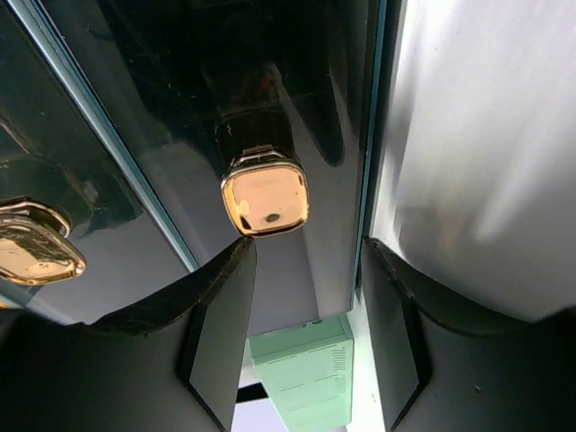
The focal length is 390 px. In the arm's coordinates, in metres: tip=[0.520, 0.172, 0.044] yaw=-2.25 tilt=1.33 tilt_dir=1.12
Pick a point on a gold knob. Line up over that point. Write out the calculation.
Gold knob: pixel (33, 254)
Where the gripper would land: (395, 224)
Error right in the image ≈ -0.010 m
Error up in the image ≈ 0.024 m (measured in the arm's xy plane; from this camera angle, the point appears below the landing spot)
Image right, in the arm's axes = (cos(yaw), sin(yaw)) = (cos(-2.25), sin(-2.25)) = (-0.628, -0.778)
Image up, in the arm's axes = (-sin(yaw), cos(yaw)) = (0.778, -0.628)
Move = error right · image right + error up · image up = -0.010 · (-0.628, -0.778) + 0.024 · (0.778, -0.628) = (0.025, -0.007) m
Goal = tip + move = (0.520, 0.172) + (0.025, -0.007) = (0.545, 0.165) m
Distance to move = √(0.025² + (-0.007)²) = 0.026 m
Lined up already (within 0.02 m)? 0.026 ≥ 0.02, so no
